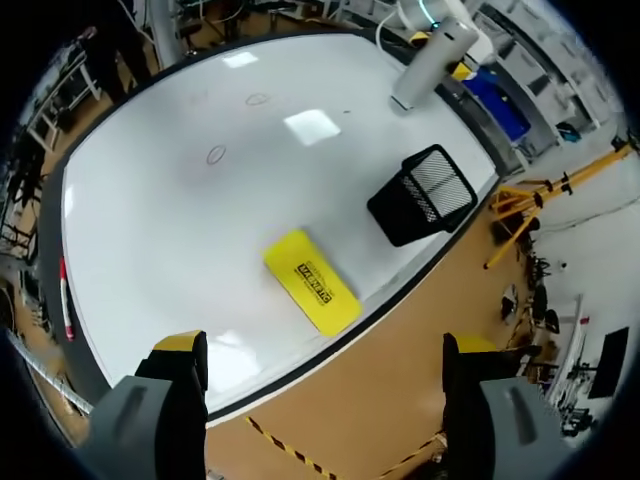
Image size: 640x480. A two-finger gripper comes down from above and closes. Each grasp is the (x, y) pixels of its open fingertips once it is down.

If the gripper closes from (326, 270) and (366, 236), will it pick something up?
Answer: No

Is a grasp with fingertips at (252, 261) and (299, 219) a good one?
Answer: No

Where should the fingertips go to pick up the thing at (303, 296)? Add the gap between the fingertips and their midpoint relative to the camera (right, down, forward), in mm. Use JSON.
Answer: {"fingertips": [[285, 305], [335, 264]], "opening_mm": 70, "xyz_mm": [-15, 42, 221]}

